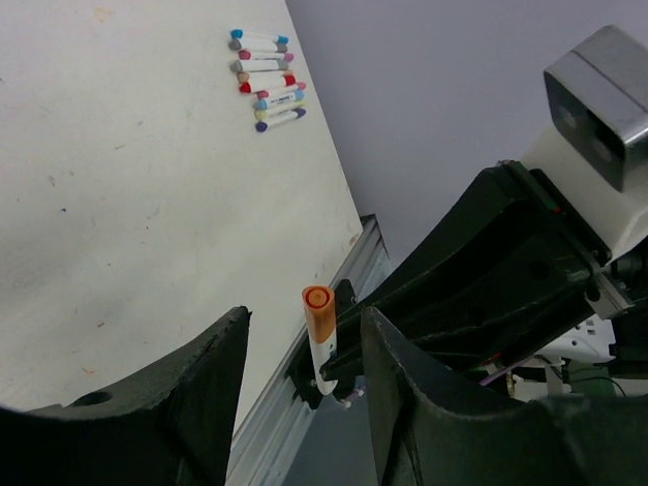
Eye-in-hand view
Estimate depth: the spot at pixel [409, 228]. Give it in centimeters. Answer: 76.0 centimeters
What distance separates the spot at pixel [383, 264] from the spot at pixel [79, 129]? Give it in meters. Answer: 0.591 meters
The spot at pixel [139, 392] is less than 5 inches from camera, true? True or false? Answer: true
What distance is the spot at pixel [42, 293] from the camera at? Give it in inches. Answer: 10.1 inches
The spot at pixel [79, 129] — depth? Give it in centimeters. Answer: 29.4 centimeters
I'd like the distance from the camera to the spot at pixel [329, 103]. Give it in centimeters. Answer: 70.0 centimeters
